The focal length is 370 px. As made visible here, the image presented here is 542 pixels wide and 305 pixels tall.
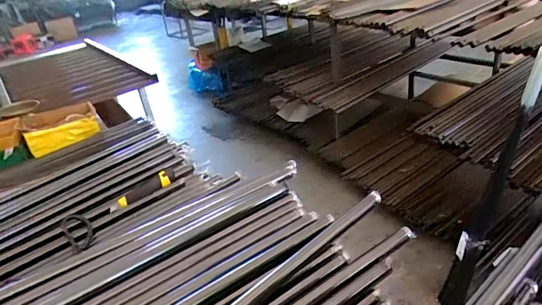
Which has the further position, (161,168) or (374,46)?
(374,46)

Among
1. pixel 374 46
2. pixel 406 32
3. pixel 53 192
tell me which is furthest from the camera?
pixel 374 46

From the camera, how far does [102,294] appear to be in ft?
1.831

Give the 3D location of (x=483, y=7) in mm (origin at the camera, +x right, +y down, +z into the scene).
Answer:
(949, -647, 1631)

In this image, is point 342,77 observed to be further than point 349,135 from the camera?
No

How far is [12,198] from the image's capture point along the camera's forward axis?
0.865 metres

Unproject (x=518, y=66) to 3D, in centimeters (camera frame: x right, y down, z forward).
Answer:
(124.9, -43.5, 184.2)

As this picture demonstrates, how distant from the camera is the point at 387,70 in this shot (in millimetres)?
2038

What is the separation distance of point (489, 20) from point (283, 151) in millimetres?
1628

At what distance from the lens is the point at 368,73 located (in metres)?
2.091

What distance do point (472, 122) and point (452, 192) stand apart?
31.5cm

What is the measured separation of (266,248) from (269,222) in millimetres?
55

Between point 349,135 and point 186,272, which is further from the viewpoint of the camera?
point 349,135

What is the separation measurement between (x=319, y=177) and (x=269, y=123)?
0.832 metres

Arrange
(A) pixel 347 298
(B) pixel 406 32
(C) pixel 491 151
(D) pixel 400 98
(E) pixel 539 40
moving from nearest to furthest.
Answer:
(A) pixel 347 298, (E) pixel 539 40, (C) pixel 491 151, (B) pixel 406 32, (D) pixel 400 98

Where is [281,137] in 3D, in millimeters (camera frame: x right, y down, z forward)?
(83, -114, 2762)

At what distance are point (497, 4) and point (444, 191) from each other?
89.4 centimetres

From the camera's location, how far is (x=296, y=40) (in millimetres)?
2544

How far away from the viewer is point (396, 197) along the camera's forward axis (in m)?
1.736

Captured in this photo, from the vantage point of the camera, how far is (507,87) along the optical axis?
1627 millimetres

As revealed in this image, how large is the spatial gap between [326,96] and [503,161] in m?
0.966

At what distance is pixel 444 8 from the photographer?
5.419 ft

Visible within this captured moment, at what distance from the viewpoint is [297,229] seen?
2.086ft
